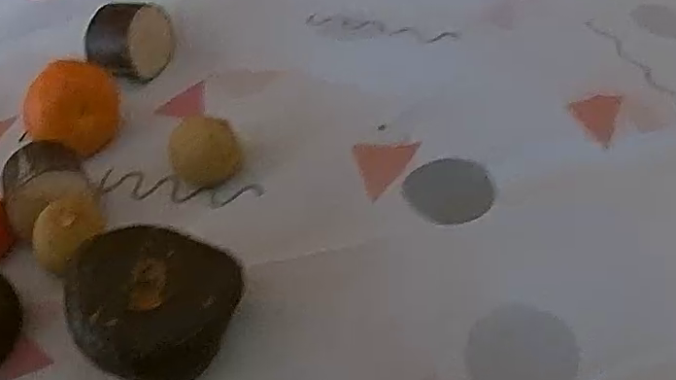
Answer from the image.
**Question:** For a robot that picked up the orange at pixel (71, 102), which way would it carry it to reach the small tan-yellow round fruit at pixel (206, 151), left or right in the frame?
**Answer:** right

**Question:** With the gripper fingers opening to 1 cm, is the small tan-yellow round fruit at pixel (206, 151) narrow enough to fit between them?
**Answer:** no

